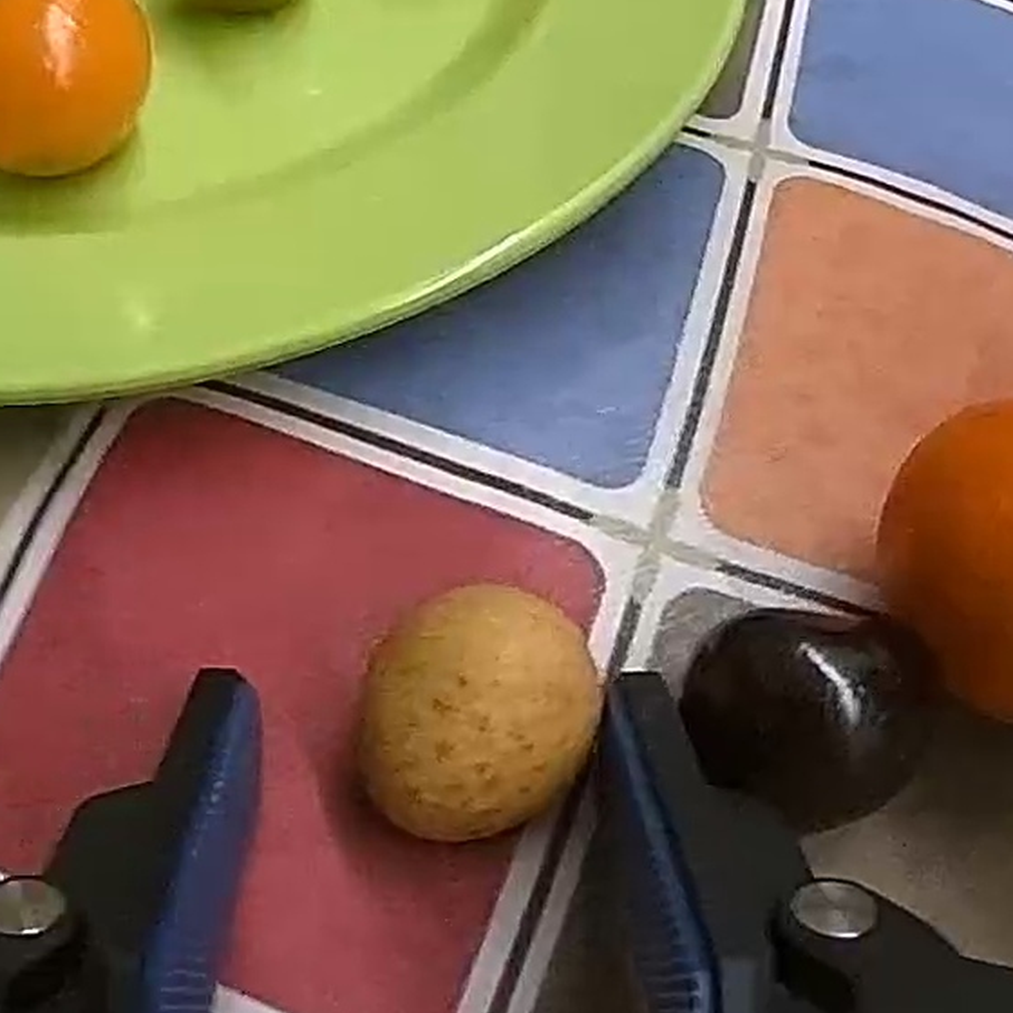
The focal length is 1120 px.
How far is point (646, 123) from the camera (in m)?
0.152
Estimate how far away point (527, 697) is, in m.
0.111
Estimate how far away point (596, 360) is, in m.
0.156
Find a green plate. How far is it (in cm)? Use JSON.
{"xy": [331, 165], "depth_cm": 16.3}
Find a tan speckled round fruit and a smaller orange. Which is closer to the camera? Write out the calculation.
Tan speckled round fruit: at (483, 688), depth ≈ 11.0 cm
Smaller orange: at (51, 67), depth ≈ 15.0 cm
Depths: 11.0 < 15.0
Closer: tan speckled round fruit
